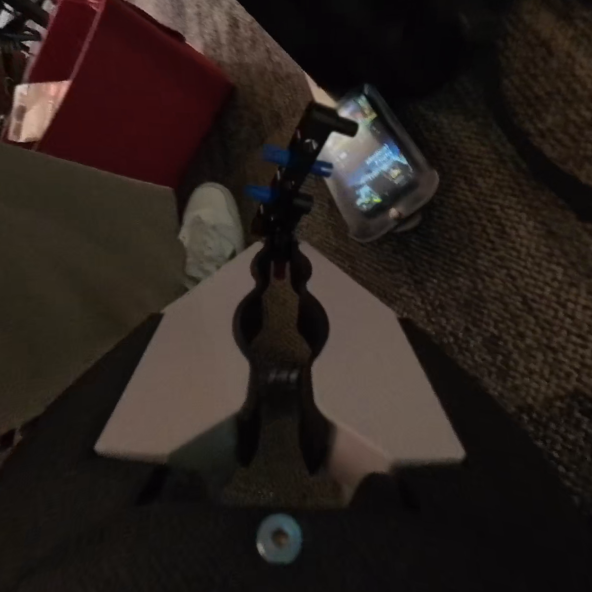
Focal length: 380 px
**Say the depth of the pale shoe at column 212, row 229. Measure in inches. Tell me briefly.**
Somewhere near 22.4 in.

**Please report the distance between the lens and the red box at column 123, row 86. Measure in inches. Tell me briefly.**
Approximately 23.7 in.

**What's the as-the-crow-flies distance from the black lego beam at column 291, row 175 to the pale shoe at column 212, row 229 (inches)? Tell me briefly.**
~18.6 in

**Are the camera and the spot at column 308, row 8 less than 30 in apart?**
yep

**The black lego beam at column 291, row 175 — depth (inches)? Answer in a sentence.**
The camera is 4.7 in from the black lego beam at column 291, row 175.

